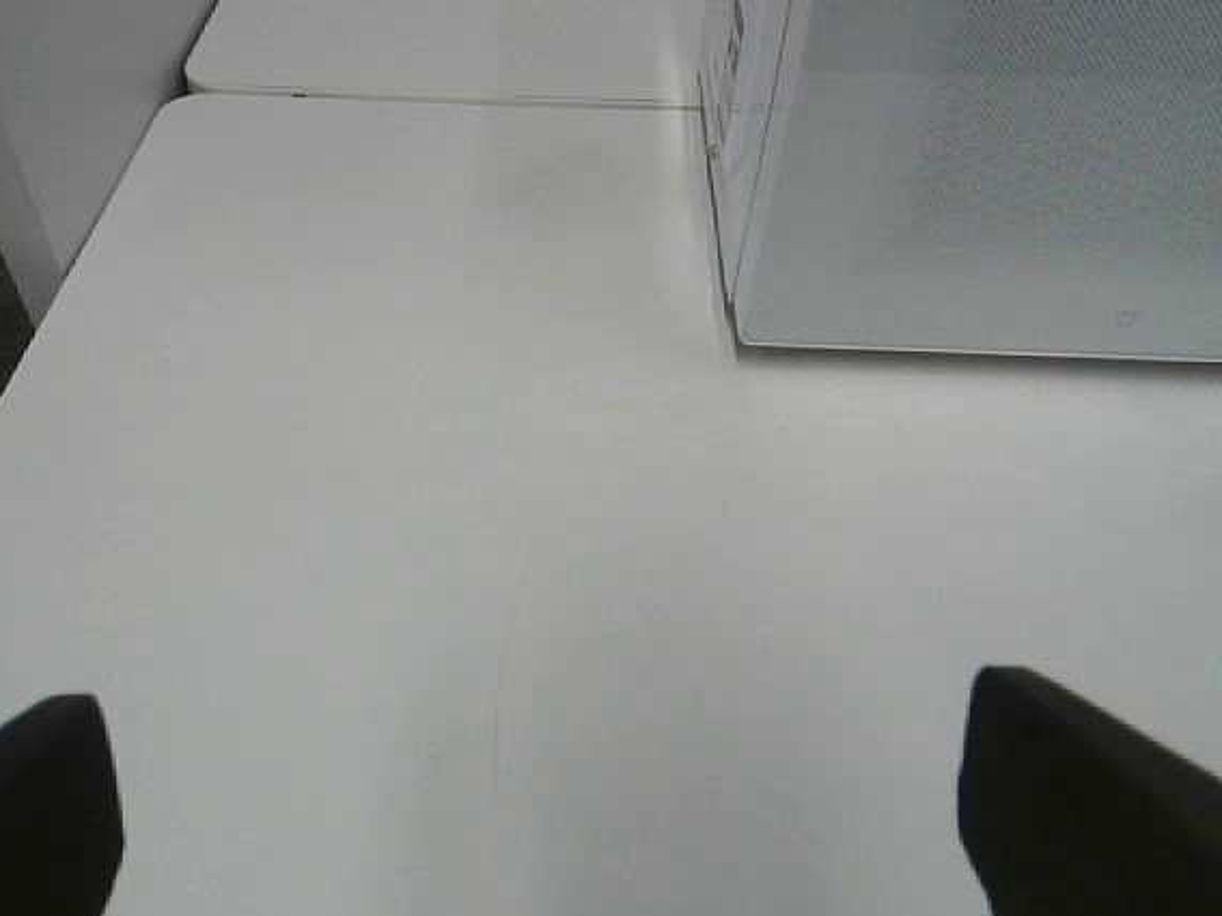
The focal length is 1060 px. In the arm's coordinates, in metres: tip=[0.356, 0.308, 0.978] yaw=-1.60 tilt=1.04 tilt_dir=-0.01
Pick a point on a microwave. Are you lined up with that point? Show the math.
Microwave: at (988, 195)
Going straight down, the gripper lands: below the image
Error right in the image ~ 0.193 m
Error up in the image ~ 0.324 m
Image right, in the arm's axes = (cos(yaw), sin(yaw)) = (cos(-1.60), sin(-1.60)) = (-0.029, -1.000)
Image up, in the arm's axes = (-sin(yaw), cos(yaw)) = (1.000, -0.029)
Move = error right * image right + error up * image up = 0.193 * (-0.029, -1.000) + 0.324 * (1.000, -0.029) = (0.318, -0.202) m
New position = tip + move = (0.356, 0.308) + (0.318, -0.202) = (0.674, 0.106) m
Distance to move = sqrt(0.318**2 + (-0.202)**2) = 0.377 m
Lined up (within 0.02 m)? 0.377 >= 0.02, so no
